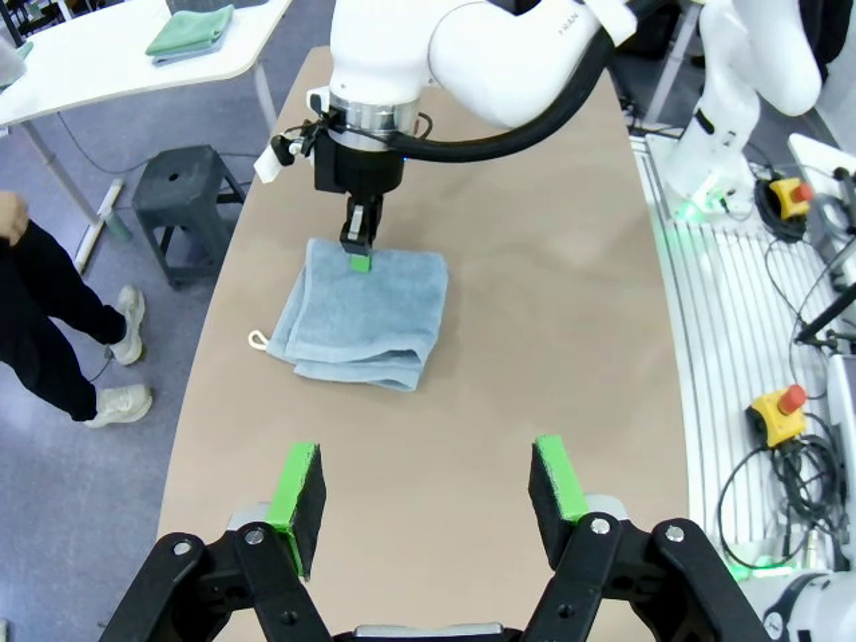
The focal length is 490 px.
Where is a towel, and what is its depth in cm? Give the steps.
Position in the image: (352, 327)
Edges: (287, 304), (439, 324)
Size in the image = sqrt((439 - 287)^2 + (324 - 304)^2) = 153 px
Actual size: about 19.2 cm
Depth = focal length * actual size / size in the image = 490 * 19.2 / 153 = 61.5 cm
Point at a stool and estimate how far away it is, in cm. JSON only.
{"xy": [177, 194], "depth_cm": 130.5}
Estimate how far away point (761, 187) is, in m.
0.855
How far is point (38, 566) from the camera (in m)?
1.155
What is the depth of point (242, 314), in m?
0.586
